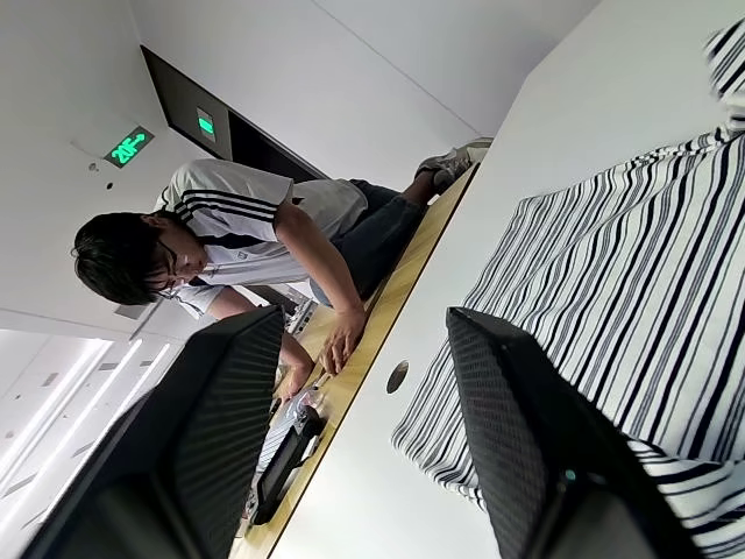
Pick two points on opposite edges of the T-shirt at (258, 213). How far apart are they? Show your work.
Real size: about 35.1 cm
Opposite edges: (242, 165), (282, 282)
Apparent size = sqrt((282 - 242)^2 + (282 - 165)^2) = 124 px
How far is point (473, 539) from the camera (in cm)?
21.9
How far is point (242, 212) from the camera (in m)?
0.866
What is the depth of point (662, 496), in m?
0.043
